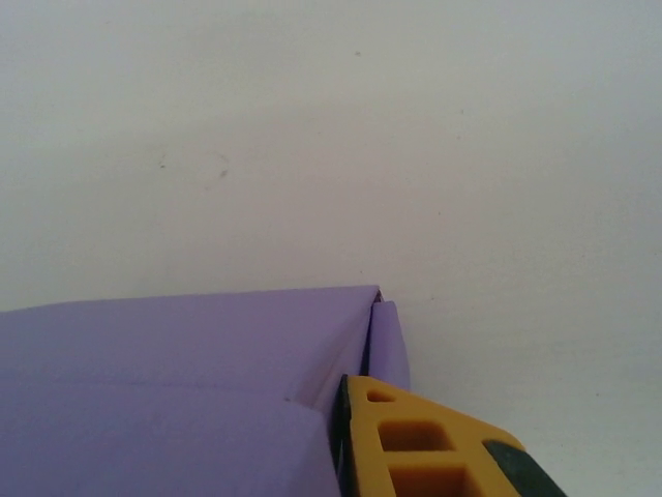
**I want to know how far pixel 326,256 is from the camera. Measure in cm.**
About 17.6 cm.

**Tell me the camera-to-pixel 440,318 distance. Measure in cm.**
About 16.0 cm.

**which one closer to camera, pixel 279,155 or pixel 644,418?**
Pixel 644,418.

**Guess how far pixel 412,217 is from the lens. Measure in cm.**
About 17.3 cm.

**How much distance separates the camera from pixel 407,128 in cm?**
About 18.5 cm.

